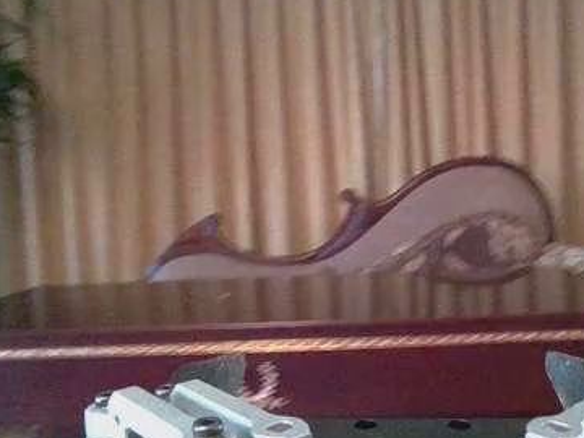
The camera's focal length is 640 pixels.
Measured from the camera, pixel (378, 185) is 3.02 m away.
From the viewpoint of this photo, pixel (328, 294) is 1.17 m away.
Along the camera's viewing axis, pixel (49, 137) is 3.23 m out.
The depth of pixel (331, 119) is 3.03 m.
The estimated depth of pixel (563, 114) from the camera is 2.90 m.
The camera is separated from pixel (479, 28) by 2.95 m.
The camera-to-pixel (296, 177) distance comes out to 3.08 m.
